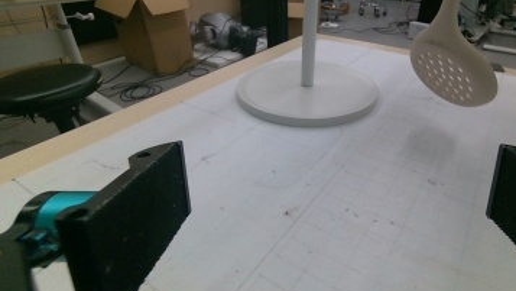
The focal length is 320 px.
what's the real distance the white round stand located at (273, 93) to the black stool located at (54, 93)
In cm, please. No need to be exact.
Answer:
86 cm
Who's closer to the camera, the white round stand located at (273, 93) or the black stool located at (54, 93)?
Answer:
The white round stand
